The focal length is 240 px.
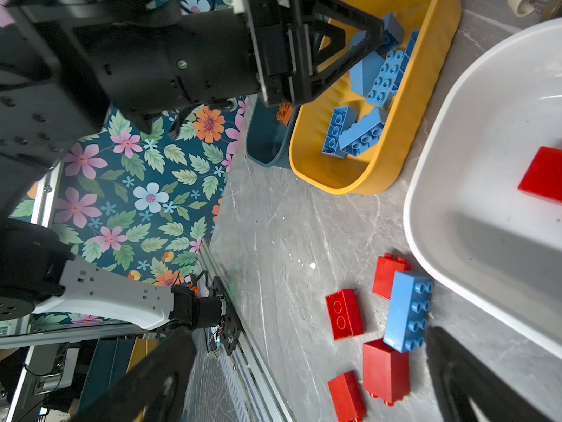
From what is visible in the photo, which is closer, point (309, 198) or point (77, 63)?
point (77, 63)

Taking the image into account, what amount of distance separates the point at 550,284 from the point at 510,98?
13.5cm

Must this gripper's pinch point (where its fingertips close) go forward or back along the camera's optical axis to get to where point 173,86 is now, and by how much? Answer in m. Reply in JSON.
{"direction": "forward", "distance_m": 0.067}

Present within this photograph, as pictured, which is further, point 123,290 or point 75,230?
point 75,230

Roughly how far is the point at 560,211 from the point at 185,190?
85.3 centimetres

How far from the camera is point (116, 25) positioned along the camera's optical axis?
0.144 meters

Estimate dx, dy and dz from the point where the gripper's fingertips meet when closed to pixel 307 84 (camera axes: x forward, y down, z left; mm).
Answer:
(60, -128, -9)

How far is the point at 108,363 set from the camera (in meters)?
0.751

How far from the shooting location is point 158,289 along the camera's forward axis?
0.503m

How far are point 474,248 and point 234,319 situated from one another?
1.565 ft

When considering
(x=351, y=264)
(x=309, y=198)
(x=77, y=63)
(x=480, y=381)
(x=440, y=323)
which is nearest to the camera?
(x=480, y=381)

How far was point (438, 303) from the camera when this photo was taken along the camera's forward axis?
0.209 meters

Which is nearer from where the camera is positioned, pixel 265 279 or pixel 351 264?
pixel 351 264

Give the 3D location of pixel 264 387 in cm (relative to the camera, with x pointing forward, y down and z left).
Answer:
(41.5, 28.1, 2.6)

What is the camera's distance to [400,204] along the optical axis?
0.256m

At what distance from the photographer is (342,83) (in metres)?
0.334

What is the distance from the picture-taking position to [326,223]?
0.349m

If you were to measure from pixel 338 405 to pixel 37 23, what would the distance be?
37.9cm

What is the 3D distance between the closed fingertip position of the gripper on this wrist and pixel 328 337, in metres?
0.246

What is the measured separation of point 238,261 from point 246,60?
488mm

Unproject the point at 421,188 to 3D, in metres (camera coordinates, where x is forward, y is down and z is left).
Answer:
(0.180, -0.017, -0.114)

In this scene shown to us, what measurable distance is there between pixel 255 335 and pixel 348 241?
281 millimetres

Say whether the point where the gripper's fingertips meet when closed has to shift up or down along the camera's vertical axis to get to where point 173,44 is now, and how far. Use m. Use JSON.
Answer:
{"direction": "up", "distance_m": 0.147}

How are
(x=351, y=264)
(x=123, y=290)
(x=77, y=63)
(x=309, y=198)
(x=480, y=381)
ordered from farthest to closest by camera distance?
(x=123, y=290)
(x=309, y=198)
(x=351, y=264)
(x=77, y=63)
(x=480, y=381)

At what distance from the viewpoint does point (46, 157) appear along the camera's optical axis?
0.173m

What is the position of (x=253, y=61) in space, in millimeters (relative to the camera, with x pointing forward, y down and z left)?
(164, -97, 18)

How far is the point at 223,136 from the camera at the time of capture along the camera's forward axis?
0.817 metres
